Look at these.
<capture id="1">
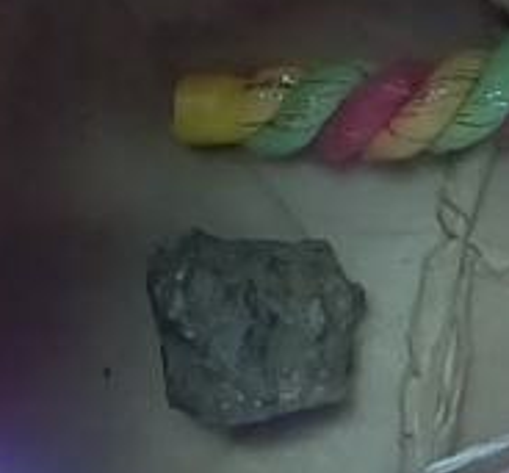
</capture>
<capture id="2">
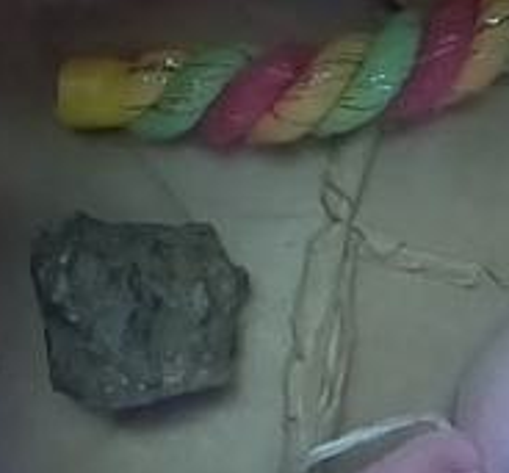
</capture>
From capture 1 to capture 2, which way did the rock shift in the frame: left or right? left
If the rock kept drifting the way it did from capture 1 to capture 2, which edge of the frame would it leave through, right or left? left
